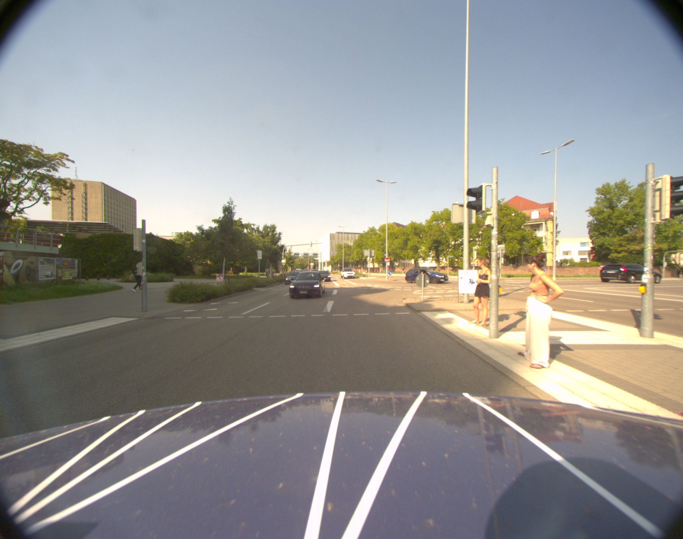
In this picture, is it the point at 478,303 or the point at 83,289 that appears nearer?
the point at 478,303

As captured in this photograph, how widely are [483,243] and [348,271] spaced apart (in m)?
40.3

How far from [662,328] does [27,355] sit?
14728mm

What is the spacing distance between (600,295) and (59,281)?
30.7 m

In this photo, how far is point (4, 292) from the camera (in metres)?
11.4

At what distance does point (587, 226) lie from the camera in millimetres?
63994

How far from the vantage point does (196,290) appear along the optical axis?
1196 centimetres

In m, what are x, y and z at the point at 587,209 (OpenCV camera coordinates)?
(61.17, -15.59, 59.90)

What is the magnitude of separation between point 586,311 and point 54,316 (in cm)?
1858

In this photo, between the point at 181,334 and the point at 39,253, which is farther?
the point at 39,253

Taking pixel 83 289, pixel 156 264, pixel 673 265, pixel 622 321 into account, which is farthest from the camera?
pixel 673 265

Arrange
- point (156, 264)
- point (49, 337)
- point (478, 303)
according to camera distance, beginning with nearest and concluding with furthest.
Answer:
1. point (478, 303)
2. point (49, 337)
3. point (156, 264)

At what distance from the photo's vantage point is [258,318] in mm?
8472

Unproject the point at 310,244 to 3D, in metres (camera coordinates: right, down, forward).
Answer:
(-5.01, -4.30, 36.94)

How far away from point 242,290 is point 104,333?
986 centimetres

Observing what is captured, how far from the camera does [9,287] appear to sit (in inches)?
478

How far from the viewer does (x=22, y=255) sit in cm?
1316

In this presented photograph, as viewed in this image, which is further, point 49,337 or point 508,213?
point 508,213

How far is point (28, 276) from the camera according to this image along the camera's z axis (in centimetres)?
1330

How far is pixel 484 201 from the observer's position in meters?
4.74

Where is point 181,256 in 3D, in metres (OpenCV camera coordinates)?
(-25.21, -2.40, 37.55)

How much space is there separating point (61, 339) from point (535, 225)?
86.8 m

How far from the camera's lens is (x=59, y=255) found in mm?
15138
